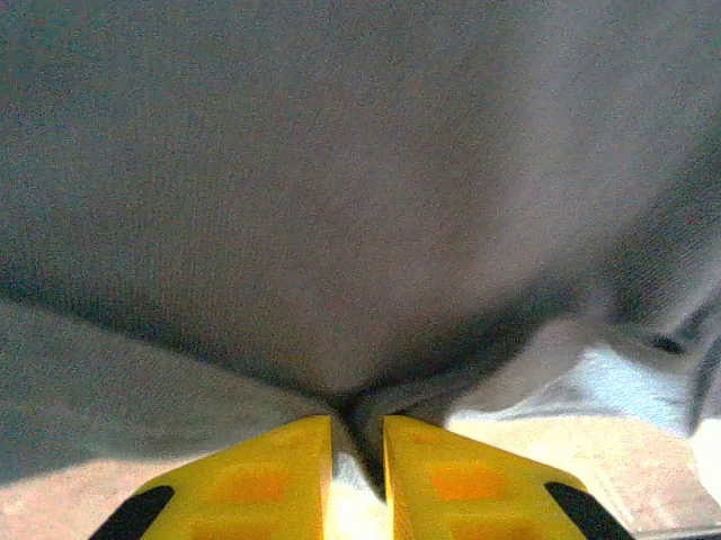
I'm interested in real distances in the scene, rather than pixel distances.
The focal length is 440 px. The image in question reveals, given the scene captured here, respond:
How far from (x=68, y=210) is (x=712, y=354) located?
0.136 m

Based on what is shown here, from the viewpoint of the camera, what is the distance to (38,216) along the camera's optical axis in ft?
0.219

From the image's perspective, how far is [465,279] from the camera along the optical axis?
92 mm

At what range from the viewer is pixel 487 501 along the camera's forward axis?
0.059 m

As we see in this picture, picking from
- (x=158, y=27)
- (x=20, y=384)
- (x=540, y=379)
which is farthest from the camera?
(x=540, y=379)

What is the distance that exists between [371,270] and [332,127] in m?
0.029

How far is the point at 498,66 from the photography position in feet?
0.223

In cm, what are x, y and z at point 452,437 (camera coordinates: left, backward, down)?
(-1.7, -7.8, 2.9)

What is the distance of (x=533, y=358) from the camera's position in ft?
0.320

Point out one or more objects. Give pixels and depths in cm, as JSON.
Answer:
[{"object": "t-shirt", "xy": [338, 203], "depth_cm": 7.7}]

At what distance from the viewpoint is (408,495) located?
2.42 inches

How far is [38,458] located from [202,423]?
0.114 ft

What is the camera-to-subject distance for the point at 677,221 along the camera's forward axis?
0.093 metres

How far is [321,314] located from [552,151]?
53mm

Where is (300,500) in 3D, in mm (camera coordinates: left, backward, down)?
(7, -60, 31)

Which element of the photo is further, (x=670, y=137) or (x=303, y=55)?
(x=670, y=137)

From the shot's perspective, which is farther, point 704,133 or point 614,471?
point 614,471

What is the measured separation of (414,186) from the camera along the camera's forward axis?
7.8cm
